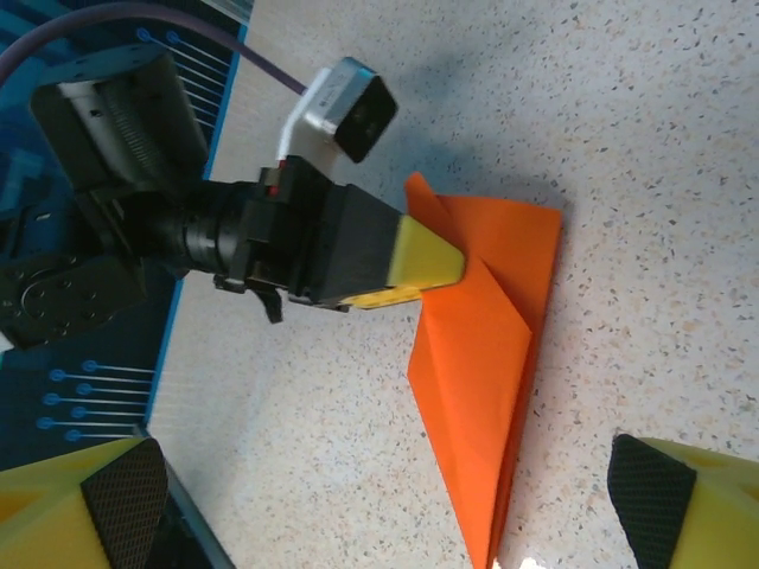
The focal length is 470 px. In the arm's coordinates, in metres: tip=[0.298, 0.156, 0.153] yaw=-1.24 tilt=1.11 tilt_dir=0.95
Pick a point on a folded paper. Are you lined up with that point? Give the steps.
Folded paper: pixel (485, 355)
Going straight down, the gripper lands at: (666, 459)
Gap right in the image: about -0.061 m
Gap up in the image: about 0.050 m
Image right, in the arm's axes = (cos(yaw), sin(yaw)) = (cos(-1.24), sin(-1.24)) = (0.325, -0.946)
Image up, in the arm's axes = (-sin(yaw), cos(yaw)) = (0.946, 0.325)
Move = gap right * image right + gap up * image up = -0.061 * (0.325, -0.946) + 0.050 * (0.946, 0.325) = (0.027, 0.074) m
Goal = tip + move = (0.298, 0.156) + (0.027, 0.074) = (0.325, 0.230) m
Distance to move = sqrt(0.027^2 + 0.074^2) = 0.079 m
Lined up (within 0.02 m)? 0.079 >= 0.02, so no
